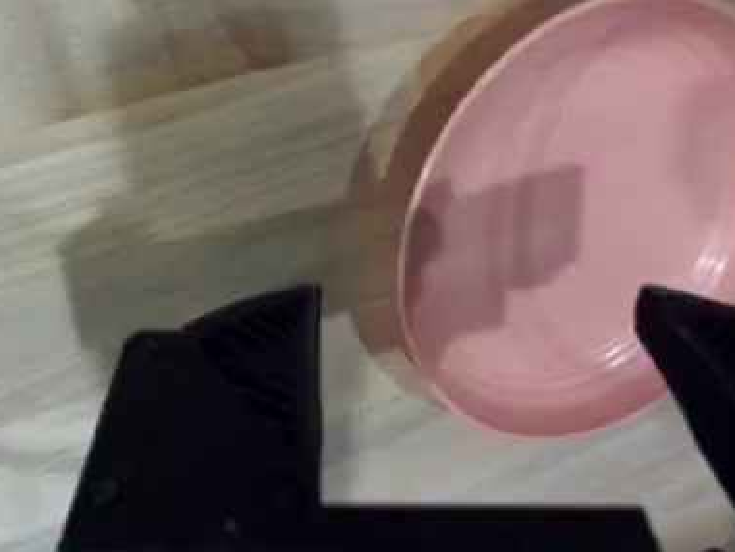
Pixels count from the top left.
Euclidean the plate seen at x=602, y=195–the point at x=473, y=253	2.4 inches
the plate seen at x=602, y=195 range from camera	11.3 inches
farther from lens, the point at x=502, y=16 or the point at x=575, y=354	the point at x=575, y=354
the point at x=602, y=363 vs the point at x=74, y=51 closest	the point at x=74, y=51
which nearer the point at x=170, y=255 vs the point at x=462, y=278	the point at x=170, y=255
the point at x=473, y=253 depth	10.8 inches
